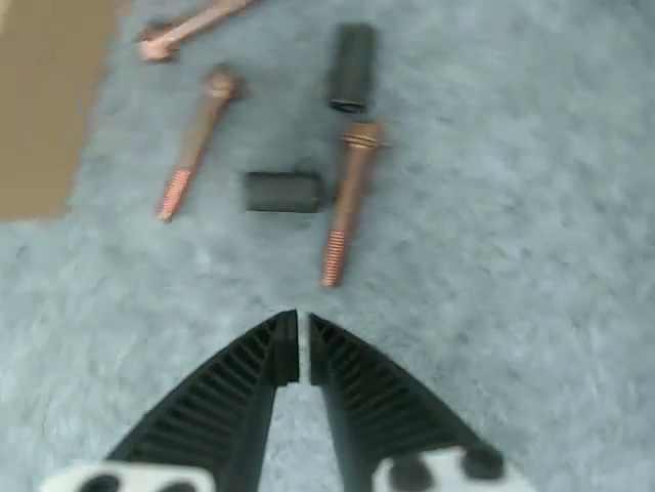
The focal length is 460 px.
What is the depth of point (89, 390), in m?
0.240
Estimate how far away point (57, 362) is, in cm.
24.2
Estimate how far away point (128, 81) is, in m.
0.231
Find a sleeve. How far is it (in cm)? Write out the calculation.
Position in the image: (284, 192)
Edges: (285, 172), (285, 212)
Apparent size = 212 − 172 = 40 px
Actual size ≈ 1.8 cm
Distance = focal length × actual size / apparent size = 460 × 1.8 / 40 = 20.7 cm
